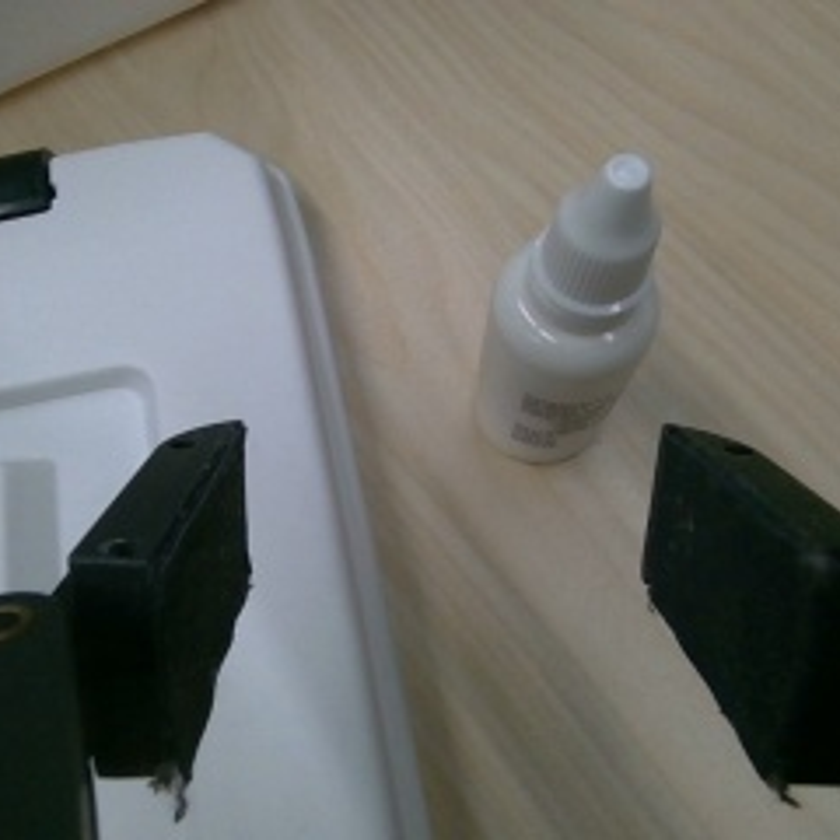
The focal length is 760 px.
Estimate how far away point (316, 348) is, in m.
0.170
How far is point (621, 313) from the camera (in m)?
0.125
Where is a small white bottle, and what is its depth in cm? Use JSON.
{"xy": [572, 316], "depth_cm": 12.7}
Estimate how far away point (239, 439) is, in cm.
9.5
